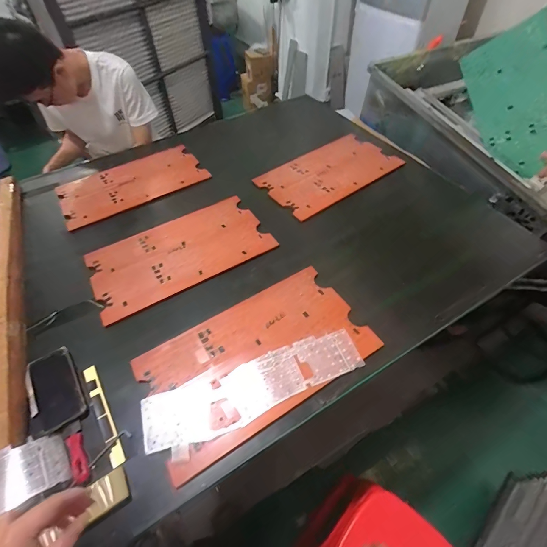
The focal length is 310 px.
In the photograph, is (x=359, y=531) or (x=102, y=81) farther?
(x=102, y=81)

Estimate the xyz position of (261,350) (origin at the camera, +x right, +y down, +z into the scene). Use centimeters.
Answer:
(-2.4, 16.1, 64.5)

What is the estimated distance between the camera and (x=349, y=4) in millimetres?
1793

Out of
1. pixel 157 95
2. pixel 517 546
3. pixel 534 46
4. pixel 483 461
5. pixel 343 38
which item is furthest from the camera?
pixel 157 95

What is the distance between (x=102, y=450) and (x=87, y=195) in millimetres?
805

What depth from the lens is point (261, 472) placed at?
3.641 feet

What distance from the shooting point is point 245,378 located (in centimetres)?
61.2

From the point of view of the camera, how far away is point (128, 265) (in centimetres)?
80.0

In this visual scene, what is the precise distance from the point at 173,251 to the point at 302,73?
2.125m

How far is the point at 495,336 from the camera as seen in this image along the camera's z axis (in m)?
1.421

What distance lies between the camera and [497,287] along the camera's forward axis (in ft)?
2.377

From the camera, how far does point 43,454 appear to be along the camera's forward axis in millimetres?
525

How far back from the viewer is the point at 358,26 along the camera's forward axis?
1848 mm

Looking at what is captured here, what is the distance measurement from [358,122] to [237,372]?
131.3 cm

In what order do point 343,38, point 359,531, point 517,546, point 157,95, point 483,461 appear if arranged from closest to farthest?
point 359,531 → point 517,546 → point 483,461 → point 343,38 → point 157,95

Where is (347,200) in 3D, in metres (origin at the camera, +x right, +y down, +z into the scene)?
(0.229, -0.226, 0.951)

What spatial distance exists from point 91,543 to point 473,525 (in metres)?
1.170

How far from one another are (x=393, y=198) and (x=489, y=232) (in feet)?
0.864

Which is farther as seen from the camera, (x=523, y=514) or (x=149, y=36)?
(x=149, y=36)

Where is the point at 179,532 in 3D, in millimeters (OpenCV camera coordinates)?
(-307, 848, 1007)

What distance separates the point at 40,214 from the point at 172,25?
190.1 cm

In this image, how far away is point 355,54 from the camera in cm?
198.6

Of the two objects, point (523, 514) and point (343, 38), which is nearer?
point (523, 514)
